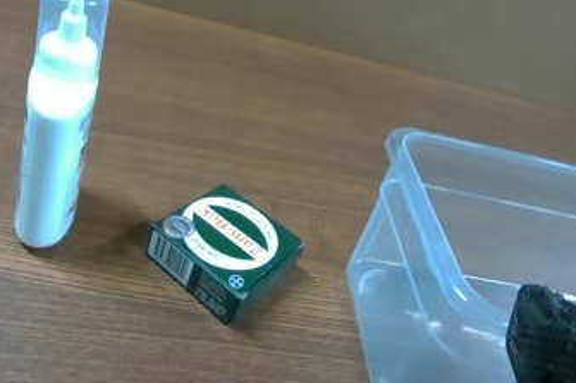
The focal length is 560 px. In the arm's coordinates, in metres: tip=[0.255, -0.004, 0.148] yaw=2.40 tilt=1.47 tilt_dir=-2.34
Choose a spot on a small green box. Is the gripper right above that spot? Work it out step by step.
Small green box: at (222, 249)
Spot straight below the gripper: below the image
Error right in the image ≈ 0.028 m
Error up in the image ≈ 0.152 m
Image right, in the arm's axes = (cos(yaw), sin(yaw)) = (cos(2.40), sin(2.40)) = (-0.737, 0.675)
Image up, in the arm's axes = (-sin(yaw), cos(yaw)) = (-0.675, -0.737)
Move = error right × image right + error up × image up = 0.028 × (-0.737, 0.675) + 0.152 × (-0.675, -0.737) = (-0.123, -0.093) m
Goal = tip + move = (0.255, -0.004) + (-0.123, -0.093) = (0.132, -0.097) m
Distance to move = √((-0.123)² + (-0.093)²) = 0.154 m
Lined up (within 0.02 m)? 0.154 ≥ 0.02, so no
